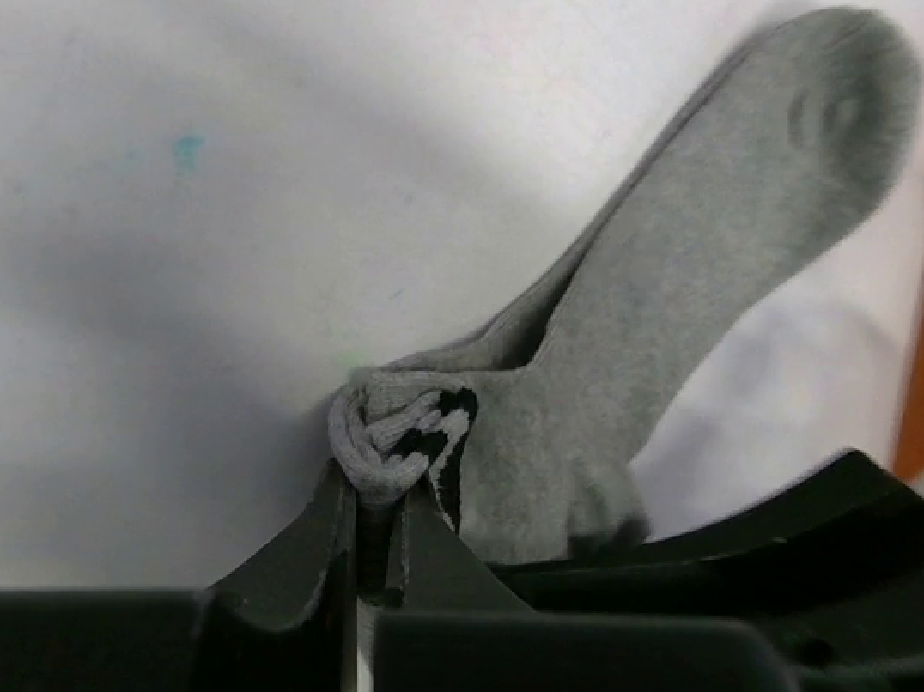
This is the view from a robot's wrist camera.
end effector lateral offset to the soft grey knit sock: 0.120m to the right
